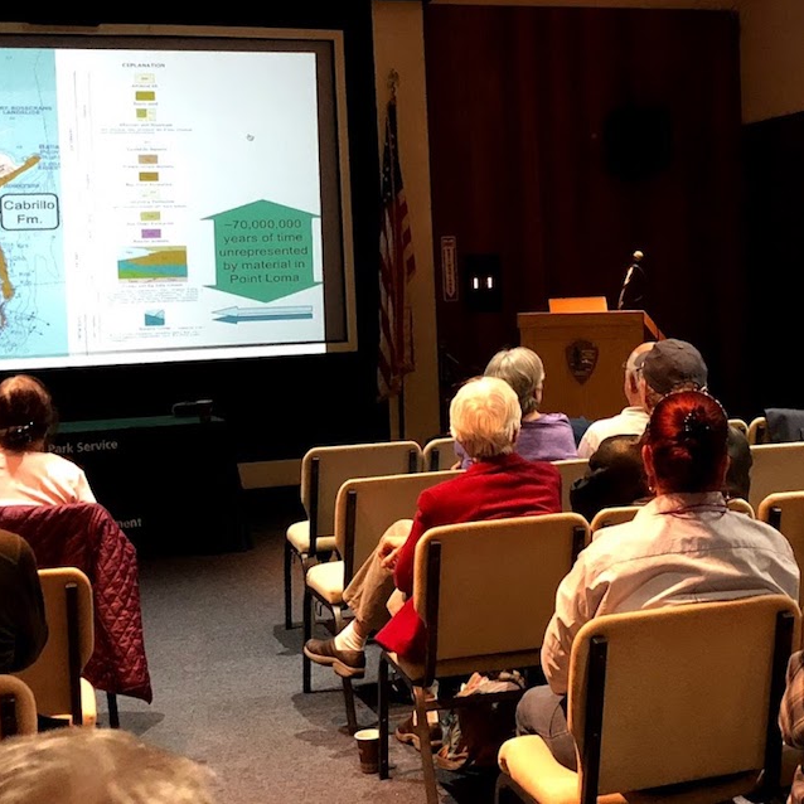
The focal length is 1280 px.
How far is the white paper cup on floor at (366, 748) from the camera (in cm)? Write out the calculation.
Endpoints: (365, 728), (369, 775)
Actual span ≈ 13.2 cm
Span in the image = √((369 − 365)² + (775 − 728)²) = 47 px
Distance = focal length × actual span ÷ span in the image = 1280 × 13.2 ÷ 47 = 359.5 cm
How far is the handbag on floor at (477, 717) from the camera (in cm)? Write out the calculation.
Endpoints: (489, 674), (465, 769)
Actual span ≈ 26.9 cm
Span in the image = √((489 − 465)² + (769 − 674)²) = 98 px
Distance = focal length × actual span ÷ span in the image = 1280 × 26.9 ÷ 98 = 351.3 cm
